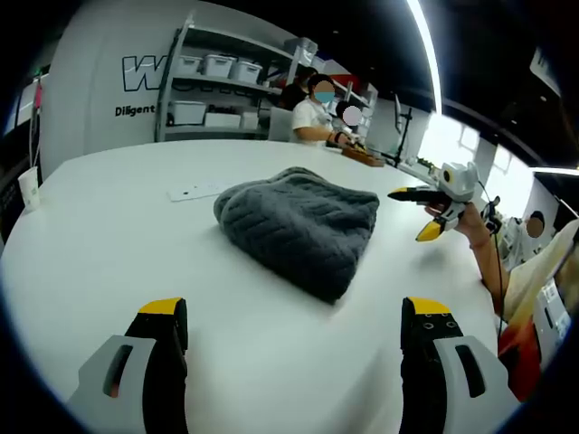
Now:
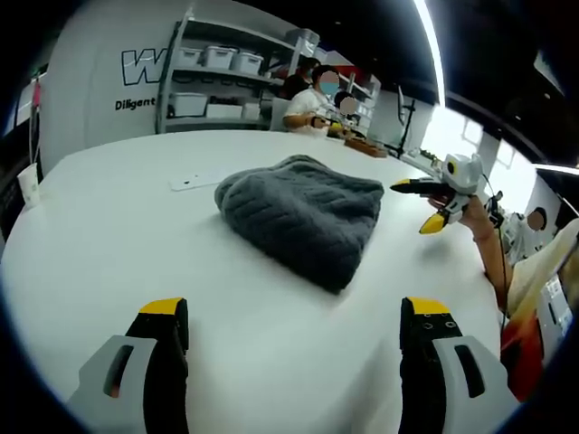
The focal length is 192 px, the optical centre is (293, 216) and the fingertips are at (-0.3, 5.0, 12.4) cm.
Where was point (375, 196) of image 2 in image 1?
[371, 208]
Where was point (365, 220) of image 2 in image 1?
[361, 231]
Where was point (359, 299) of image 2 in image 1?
[355, 308]
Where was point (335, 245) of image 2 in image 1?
[330, 258]
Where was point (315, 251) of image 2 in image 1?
[311, 264]
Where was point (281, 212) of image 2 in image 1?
[278, 226]
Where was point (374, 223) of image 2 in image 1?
[369, 235]
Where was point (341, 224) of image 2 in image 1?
[337, 236]
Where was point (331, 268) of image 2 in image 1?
[327, 279]
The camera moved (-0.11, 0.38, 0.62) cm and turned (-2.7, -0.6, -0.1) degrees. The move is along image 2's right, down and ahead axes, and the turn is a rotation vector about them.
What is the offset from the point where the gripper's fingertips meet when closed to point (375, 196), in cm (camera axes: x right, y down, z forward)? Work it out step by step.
Match in image 1: (371, 208)
Lens distortion: small
Corrected for the turn = (371, 208) rotated by (2.7, 0.6, 0.1) degrees = (374, 199)
Parallax in y = 199 - 196 = 3 px, too small to triangulate
Depth by eye: about 24.8 cm
Right of the camera: about 11.4 cm
Down from the camera: about -2.8 cm
From the fingertips = (right, down, depth) - fingertips = (11.4, -2.8, 24.8) - (-0.3, 5.0, 12.4) = (11.7, -7.8, 12.4) cm
If I closed now, would that point be between the fingertips? no
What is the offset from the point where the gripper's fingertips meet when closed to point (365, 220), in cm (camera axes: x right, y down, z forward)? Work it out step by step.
Match in image 1: (361, 231)
Lens distortion: small
Corrected for the turn = (361, 231) rotated by (2.7, 0.6, 0.1) degrees = (363, 222)
Parallax in x = 363 - 365 = -2 px, too small to triangulate
Depth by eye: about 22.4 cm
Right of the camera: about 8.9 cm
Down from the camera: about 0.4 cm
From the fingertips = (right, down, depth) - fingertips = (8.9, 0.4, 22.4) - (-0.3, 5.0, 12.4) = (9.2, -4.6, 10.0) cm
If I closed now, would that point be between the fingertips? no
